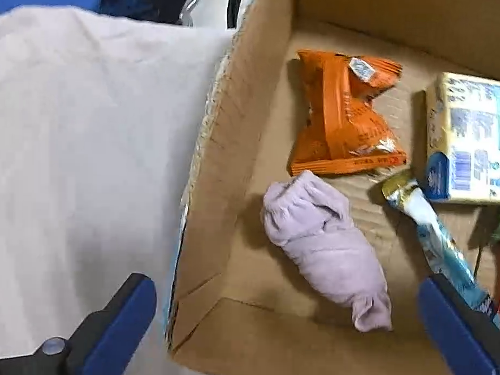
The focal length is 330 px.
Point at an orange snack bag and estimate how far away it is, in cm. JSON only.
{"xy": [346, 116], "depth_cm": 19.3}
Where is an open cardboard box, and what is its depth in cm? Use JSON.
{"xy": [229, 116], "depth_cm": 15.9}
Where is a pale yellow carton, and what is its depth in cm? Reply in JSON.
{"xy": [473, 137], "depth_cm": 19.6}
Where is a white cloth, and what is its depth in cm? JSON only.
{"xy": [29, 164], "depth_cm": 24.1}
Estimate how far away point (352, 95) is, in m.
0.206
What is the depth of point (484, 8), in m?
0.170
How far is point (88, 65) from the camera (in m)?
0.252
